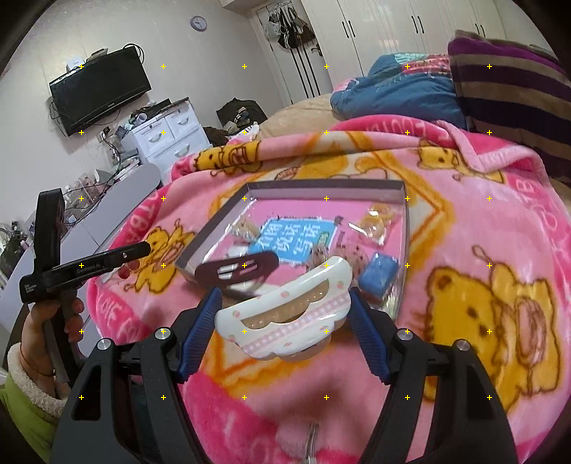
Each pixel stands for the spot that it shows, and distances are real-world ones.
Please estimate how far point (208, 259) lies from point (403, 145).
46.3 centimeters
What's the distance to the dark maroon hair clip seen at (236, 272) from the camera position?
24.9 centimeters
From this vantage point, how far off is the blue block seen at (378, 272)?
20.7 centimeters
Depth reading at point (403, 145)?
40.8 centimeters
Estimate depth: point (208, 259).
35.0 centimeters
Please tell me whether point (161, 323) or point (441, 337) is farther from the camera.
point (161, 323)
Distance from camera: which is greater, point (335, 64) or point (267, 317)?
point (335, 64)
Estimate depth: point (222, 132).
165.7 centimeters
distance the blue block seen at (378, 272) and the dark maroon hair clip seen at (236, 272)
15.7 centimeters
